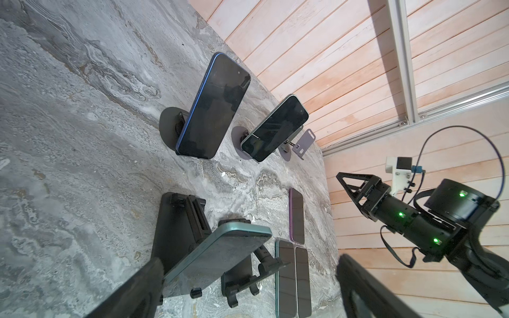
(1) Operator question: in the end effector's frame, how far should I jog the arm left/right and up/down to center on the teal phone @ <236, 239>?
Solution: 1.3 cm to the left; 4.6 cm down
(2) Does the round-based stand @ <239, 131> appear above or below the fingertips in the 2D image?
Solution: above
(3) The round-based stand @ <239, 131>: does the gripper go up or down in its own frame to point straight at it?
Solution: down
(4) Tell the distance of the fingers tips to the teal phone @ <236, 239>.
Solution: 7.3 cm
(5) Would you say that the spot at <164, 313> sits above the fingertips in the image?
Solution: no
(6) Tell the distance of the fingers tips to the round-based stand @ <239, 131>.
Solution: 35.7 cm
